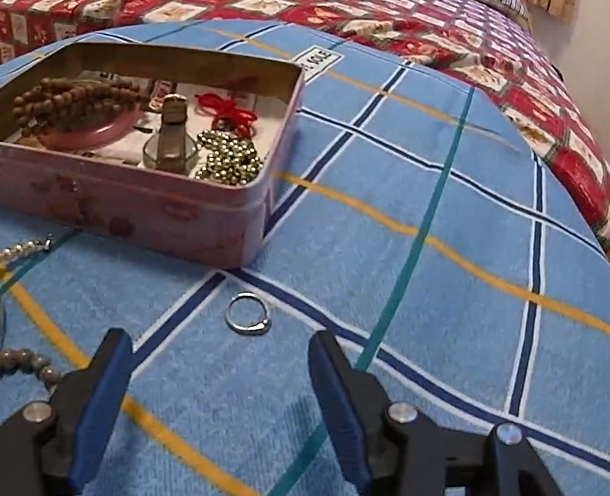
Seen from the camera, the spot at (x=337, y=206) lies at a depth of 223 mm.
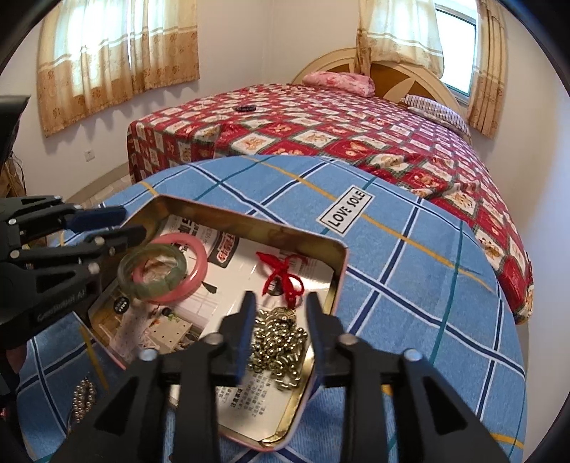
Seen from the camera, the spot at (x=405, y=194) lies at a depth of 283 mm.
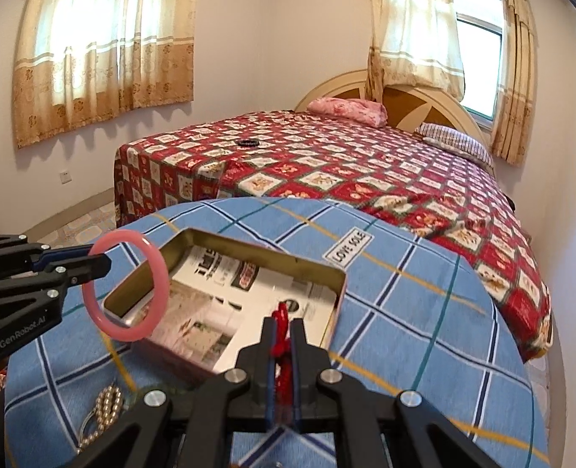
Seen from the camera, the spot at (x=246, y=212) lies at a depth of 413 mm.
